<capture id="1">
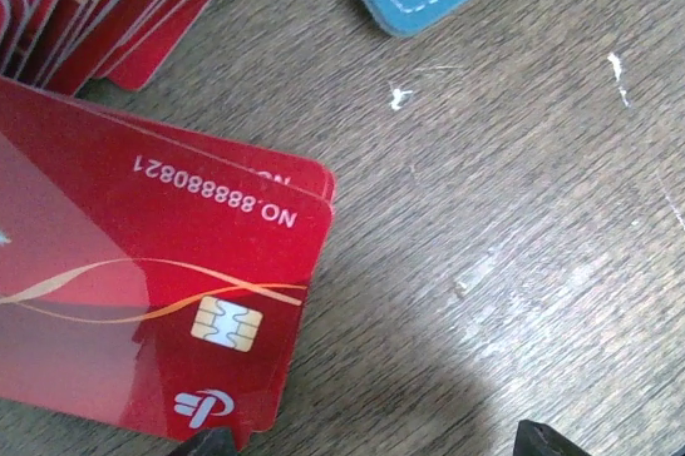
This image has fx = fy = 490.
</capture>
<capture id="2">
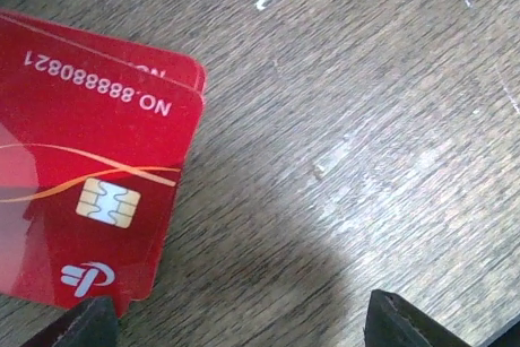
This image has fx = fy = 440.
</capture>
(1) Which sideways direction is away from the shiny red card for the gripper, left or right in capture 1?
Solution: right
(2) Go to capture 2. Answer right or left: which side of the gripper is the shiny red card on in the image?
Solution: left
